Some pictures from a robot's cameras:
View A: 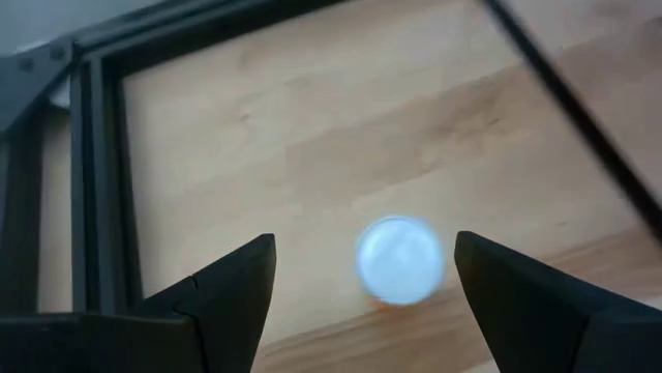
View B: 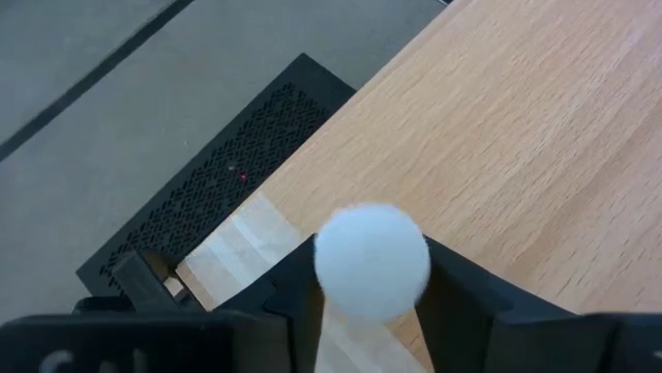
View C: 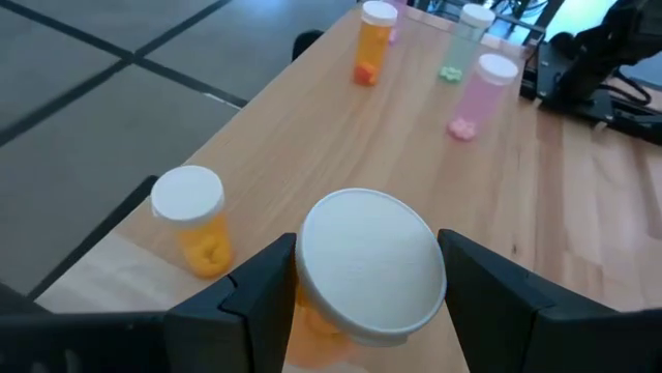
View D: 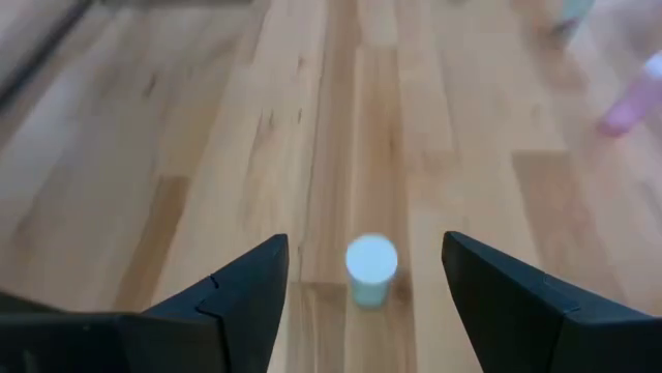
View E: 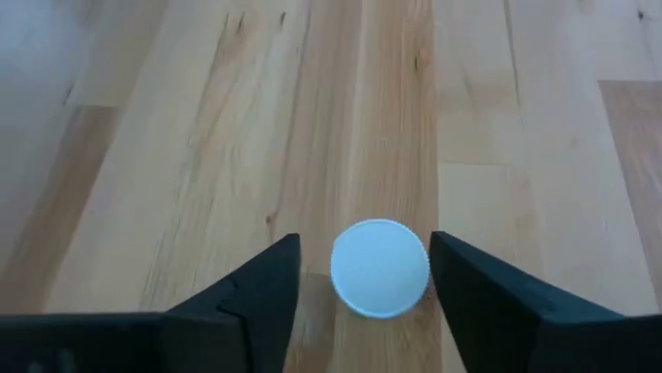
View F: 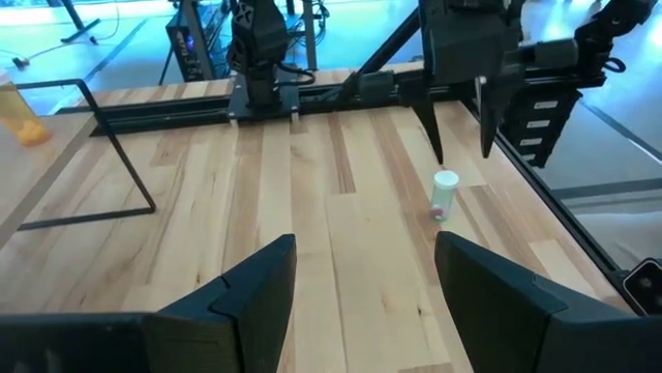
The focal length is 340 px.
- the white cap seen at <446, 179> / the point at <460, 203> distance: 73 mm.
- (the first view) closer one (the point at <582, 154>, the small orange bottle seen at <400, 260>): The small orange bottle seen at <400, 260>.
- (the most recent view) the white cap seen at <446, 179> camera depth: 375 mm.
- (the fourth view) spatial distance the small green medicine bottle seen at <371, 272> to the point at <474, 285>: 83 mm.
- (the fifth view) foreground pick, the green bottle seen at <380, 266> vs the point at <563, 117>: The green bottle seen at <380, 266>.
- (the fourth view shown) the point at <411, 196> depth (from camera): 259 mm.
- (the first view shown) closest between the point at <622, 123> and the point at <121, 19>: The point at <622, 123>.
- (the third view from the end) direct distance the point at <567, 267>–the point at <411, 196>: 114 mm.
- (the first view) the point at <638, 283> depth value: 144 mm.
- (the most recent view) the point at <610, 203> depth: 1573 mm.
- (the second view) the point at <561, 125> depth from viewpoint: 146 mm.
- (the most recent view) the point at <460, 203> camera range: 431 mm.
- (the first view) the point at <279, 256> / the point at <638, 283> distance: 161 mm.
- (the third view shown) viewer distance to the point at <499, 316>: 70 mm.
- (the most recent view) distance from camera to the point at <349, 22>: 3305 mm.
